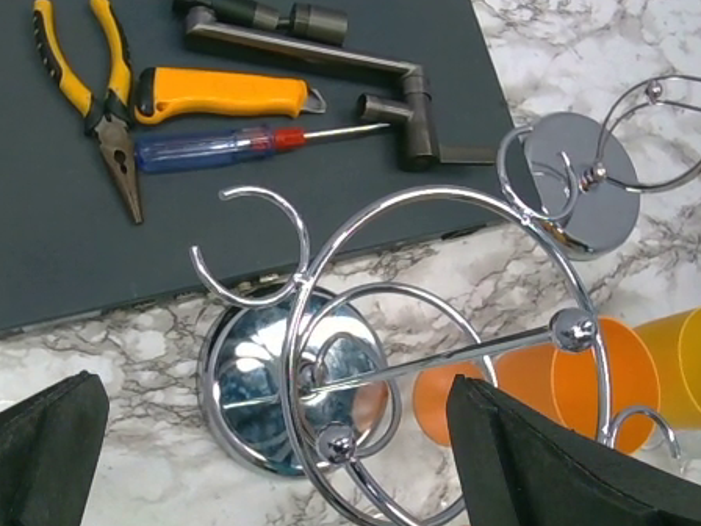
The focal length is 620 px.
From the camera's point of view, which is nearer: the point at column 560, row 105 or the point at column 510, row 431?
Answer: the point at column 510, row 431
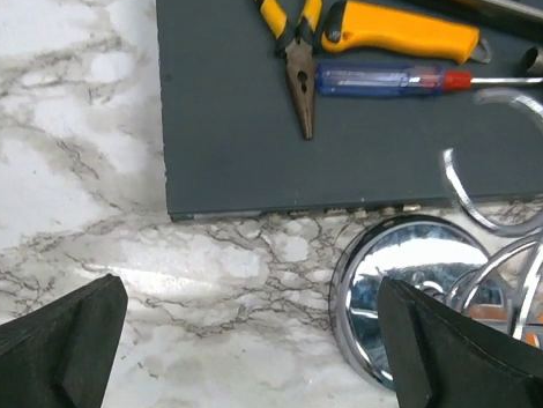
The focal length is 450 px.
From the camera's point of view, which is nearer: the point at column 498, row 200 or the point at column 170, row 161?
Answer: the point at column 170, row 161
